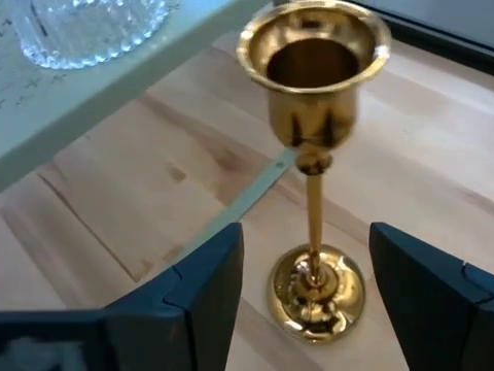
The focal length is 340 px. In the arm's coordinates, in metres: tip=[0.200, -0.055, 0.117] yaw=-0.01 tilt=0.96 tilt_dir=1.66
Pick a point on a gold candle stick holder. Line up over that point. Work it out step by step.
Gold candle stick holder: at (313, 123)
Where the gripper would land: (325, 324)
Offset right in the picture ≈ 0.003 m
Offset up in the picture ≈ 0.012 m
Picture right, in the arm's axes = (cos(yaw), sin(yaw)) = (cos(-0.01), sin(-0.01)) = (1.000, -0.010)
Picture up, in the arm's axes = (-sin(yaw), cos(yaw)) = (0.010, 1.000)
Move = offset right × picture right + offset up × picture up = 0.003 × (1.000, -0.010) + 0.012 × (0.010, 1.000) = (0.003, 0.012) m
Goal = tip + move = (0.200, -0.055) + (0.003, 0.012) = (0.203, -0.043) m
Length of the move = √(0.003² + 0.012²) = 0.012 m
Lined up to begin with (within 0.02 m)? 0.012 < 0.02, so yes
